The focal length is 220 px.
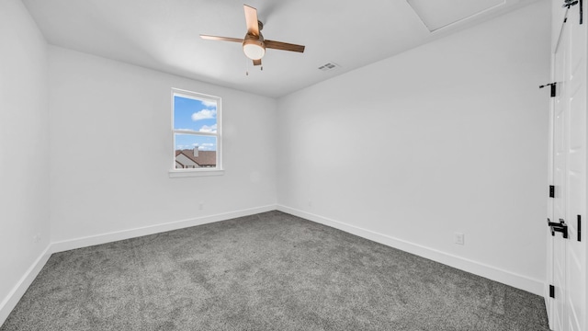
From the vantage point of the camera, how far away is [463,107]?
2.38m

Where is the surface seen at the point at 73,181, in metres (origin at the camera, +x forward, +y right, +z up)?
(2.93, -2.91, -0.21)

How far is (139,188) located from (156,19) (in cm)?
240

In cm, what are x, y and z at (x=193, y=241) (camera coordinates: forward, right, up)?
(323, -147, -111)

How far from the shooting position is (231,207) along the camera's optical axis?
4473 mm

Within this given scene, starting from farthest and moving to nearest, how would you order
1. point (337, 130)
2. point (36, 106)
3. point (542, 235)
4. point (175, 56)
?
point (337, 130)
point (175, 56)
point (36, 106)
point (542, 235)

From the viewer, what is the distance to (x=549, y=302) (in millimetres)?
1646

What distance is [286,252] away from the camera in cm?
285

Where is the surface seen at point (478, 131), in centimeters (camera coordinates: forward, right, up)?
(229, 191, 36)

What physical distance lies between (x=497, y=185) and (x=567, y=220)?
114cm

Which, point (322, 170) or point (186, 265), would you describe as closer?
point (186, 265)

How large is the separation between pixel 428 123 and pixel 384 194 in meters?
1.07

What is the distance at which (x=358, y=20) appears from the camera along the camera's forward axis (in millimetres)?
2266

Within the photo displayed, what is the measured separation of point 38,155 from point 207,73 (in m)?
2.29

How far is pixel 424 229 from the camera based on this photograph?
270cm

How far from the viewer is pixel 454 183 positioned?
246 cm

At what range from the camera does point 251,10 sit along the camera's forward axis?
1.75 m

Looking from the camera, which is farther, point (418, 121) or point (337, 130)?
point (337, 130)

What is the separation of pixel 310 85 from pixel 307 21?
195 cm

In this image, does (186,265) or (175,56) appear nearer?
(186,265)

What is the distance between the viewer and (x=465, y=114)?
93.4 inches

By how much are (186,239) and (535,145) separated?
13.7ft

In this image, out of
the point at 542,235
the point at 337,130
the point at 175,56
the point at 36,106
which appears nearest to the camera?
the point at 542,235
